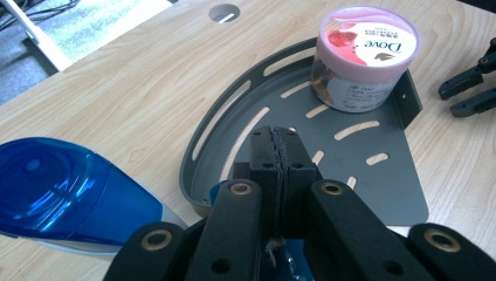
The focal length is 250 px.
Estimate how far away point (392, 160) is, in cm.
25.6
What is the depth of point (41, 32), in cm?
131.8
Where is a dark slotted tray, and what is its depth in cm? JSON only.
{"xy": [362, 176], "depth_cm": 25.0}
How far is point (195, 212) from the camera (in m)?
0.24
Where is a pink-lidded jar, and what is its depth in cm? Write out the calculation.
Location: (362, 57)
Opposite edges: (316, 49), (405, 70)
Apparent size = √((405 - 316)² + (70 - 49)²) = 91 px
True size ≈ 8.6 cm
Depth = focal length · true size / apparent size = 250 · 8.6 / 91 = 23.6 cm
